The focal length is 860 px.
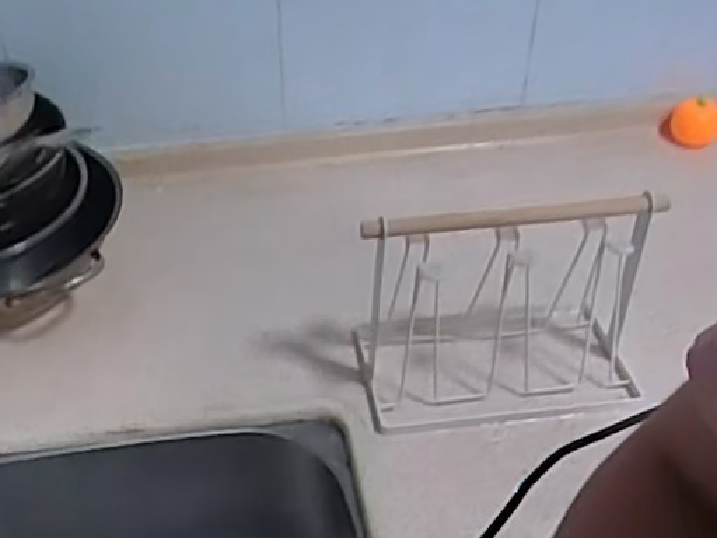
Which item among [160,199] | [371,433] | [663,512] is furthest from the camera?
[160,199]

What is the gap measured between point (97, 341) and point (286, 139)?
0.39m

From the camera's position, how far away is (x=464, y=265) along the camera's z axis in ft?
2.68

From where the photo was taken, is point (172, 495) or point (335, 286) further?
point (335, 286)

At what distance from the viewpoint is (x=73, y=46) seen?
3.601 feet

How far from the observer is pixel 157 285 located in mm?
871

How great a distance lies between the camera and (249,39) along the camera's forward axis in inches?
45.60

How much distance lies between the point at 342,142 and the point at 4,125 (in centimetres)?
42.1

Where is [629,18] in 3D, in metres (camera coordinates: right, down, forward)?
(0.327, -0.302, 1.064)

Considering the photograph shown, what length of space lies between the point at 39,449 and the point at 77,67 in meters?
0.60

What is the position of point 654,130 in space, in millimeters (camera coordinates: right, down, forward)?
(379, -177, 1131)

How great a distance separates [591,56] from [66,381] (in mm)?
739

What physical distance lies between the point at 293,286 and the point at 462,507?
1.044 ft

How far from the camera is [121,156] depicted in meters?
1.03

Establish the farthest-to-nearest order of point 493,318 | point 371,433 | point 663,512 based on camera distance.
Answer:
1. point 493,318
2. point 371,433
3. point 663,512

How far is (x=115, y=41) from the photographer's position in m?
1.11

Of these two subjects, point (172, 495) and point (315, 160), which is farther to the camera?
point (315, 160)

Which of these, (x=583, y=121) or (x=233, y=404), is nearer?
(x=233, y=404)

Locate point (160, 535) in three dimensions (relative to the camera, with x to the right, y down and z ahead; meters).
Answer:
(-0.190, 0.257, 0.821)

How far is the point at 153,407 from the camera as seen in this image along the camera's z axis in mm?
742

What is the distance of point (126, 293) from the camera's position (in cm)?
84.4

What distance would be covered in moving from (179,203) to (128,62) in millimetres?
242

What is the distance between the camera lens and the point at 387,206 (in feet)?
3.67
